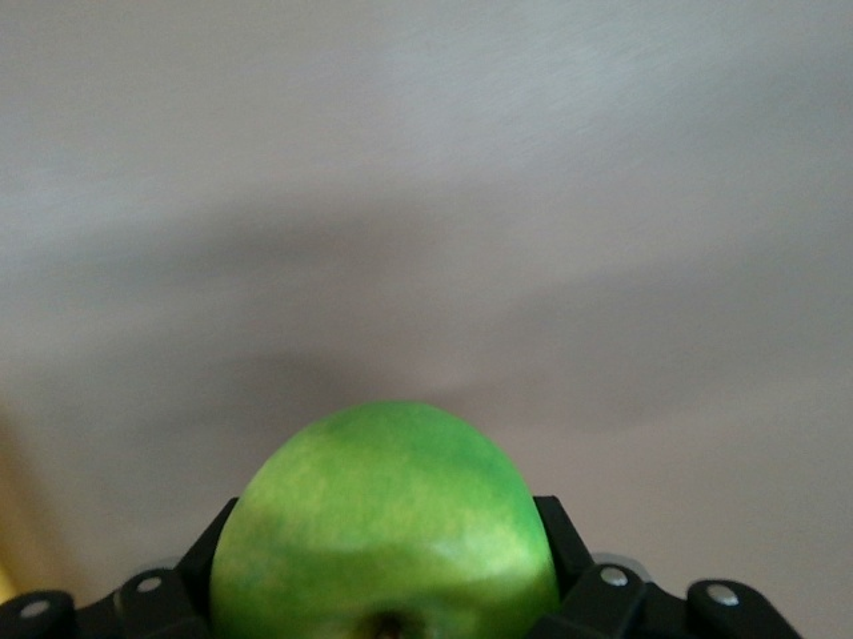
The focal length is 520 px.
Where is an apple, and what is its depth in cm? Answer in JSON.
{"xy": [389, 525], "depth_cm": 10.8}
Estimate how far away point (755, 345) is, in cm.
25.7
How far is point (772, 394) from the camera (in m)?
0.266
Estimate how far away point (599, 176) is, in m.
0.230
